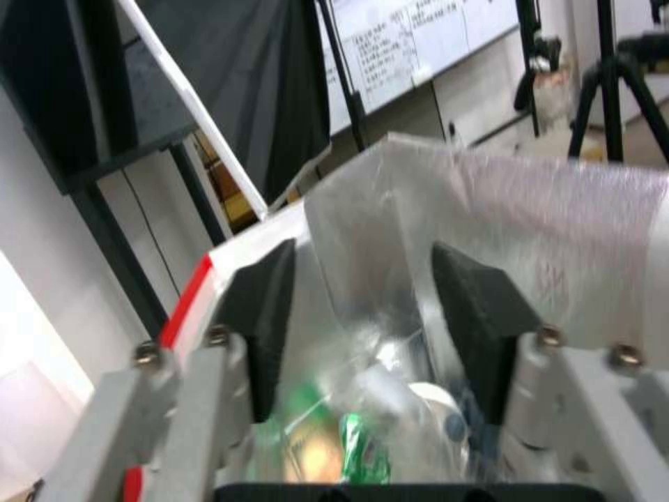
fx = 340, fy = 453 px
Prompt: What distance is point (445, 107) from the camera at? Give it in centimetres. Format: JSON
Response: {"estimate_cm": 236.2}

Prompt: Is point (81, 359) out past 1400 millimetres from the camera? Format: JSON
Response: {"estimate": false}

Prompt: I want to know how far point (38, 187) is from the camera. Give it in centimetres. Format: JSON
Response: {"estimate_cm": 75.6}

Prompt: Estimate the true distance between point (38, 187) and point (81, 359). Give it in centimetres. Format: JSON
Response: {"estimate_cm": 31.0}

